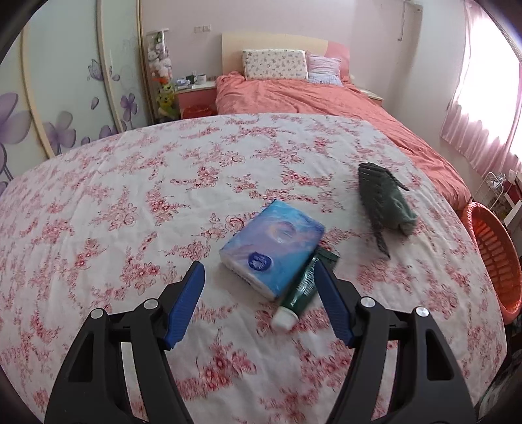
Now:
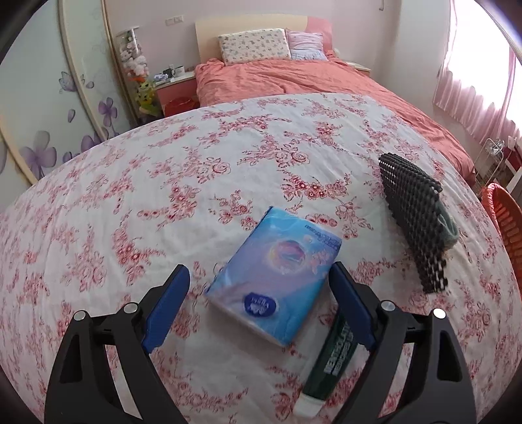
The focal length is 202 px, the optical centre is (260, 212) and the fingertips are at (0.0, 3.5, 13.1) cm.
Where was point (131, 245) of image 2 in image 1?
[163, 200]
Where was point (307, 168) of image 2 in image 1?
[302, 166]
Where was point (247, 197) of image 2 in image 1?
[255, 179]
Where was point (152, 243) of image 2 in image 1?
[181, 200]
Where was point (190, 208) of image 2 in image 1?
[212, 181]
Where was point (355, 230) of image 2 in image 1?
[330, 208]
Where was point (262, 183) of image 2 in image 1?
[267, 172]
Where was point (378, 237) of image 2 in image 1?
[348, 215]
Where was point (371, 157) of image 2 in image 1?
[354, 165]
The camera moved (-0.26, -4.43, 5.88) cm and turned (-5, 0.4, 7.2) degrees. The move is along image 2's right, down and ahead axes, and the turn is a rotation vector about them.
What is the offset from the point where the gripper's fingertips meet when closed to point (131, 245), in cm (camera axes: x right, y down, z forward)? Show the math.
In image 1: (163, 200)
Lens distortion: too large to triangulate
Estimated depth ≈ 14.0 cm
Right of the camera ≈ -10.6 cm
Down from the camera ≈ 2.7 cm
From the fingertips = (right, down, depth) - fingertips = (-10.6, 2.7, 14.0) - (0.0, 3.5, 13.1) = (-10.6, -0.8, 0.9) cm
Would closing now pinch that exact spot? no
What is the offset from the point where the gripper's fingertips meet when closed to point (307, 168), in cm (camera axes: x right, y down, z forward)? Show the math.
In image 1: (302, 166)
Lens distortion: small
Without the rotation = (302, 166) rotated by (5, -0.4, -7.2) degrees = (294, 142)
Shift in y = 142 - 168 = -26 px
Pixels from centre = 142 - 212 = -70 px
Depth = (focal length * move down - pixels from centre * move ahead) / shift = (202 * (-4.43) - (-70) * 5.88) / (-26) = (-894.86 - (-411.6)) / (-26) = -483.26 / (-26) = 18.6 cm
Right of the camera ≈ 4.5 cm
Down from the camera ≈ -4.2 cm
From the fingertips = (right, down, depth) - fingertips = (4.5, -4.2, 18.6) - (0.0, 3.5, 13.1) = (4.5, -7.7, 5.5) cm
Would closing now pinch that exact spot? no
